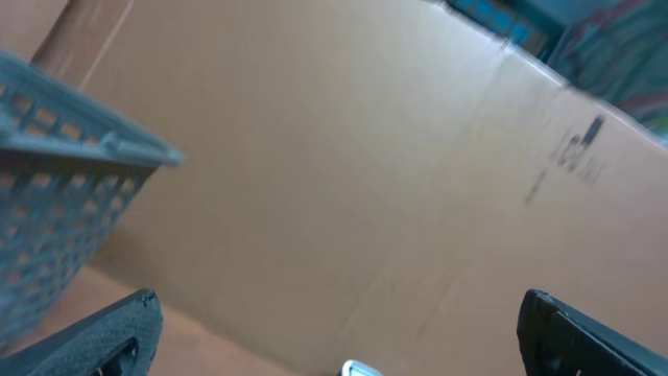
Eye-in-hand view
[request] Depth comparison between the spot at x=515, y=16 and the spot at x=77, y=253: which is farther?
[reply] The spot at x=515, y=16 is farther.
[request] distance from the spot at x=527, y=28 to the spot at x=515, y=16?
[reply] The distance is about 5.2 inches.
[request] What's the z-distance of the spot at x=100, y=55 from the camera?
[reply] Around 24.1 inches.
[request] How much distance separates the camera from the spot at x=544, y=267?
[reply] Maybe 26.9 inches.
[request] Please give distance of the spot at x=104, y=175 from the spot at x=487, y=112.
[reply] Around 25.1 inches, point to point.
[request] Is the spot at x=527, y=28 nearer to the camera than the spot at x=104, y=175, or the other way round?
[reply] The spot at x=104, y=175 sits closer.
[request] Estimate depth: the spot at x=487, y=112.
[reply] Close to 26.0 inches.
